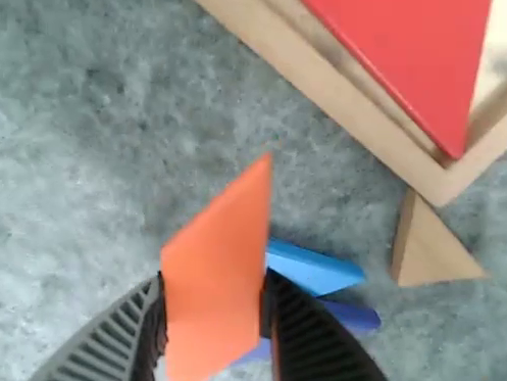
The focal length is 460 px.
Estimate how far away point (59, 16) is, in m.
0.124
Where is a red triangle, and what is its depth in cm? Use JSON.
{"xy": [400, 45], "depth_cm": 11.8}
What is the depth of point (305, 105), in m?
0.139
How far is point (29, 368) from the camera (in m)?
0.184
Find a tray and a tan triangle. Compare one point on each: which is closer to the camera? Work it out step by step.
Tray: at (328, 81), depth ≈ 12.5 cm
Tan triangle: at (425, 251), depth ≈ 15.3 cm
Depths: 12.5 < 15.3
Answer: tray
